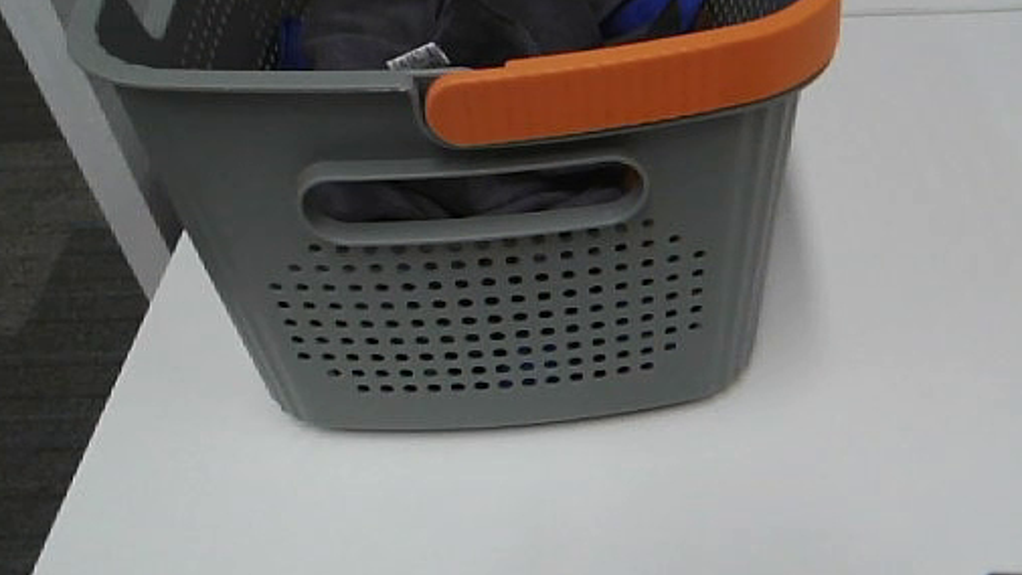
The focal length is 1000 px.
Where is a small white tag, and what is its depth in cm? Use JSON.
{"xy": [430, 47], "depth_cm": 47.9}
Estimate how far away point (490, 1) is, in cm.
55.5
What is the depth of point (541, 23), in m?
0.55
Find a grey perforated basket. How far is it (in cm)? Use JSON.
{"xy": [614, 308], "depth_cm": 39.8}
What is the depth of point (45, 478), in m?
1.31
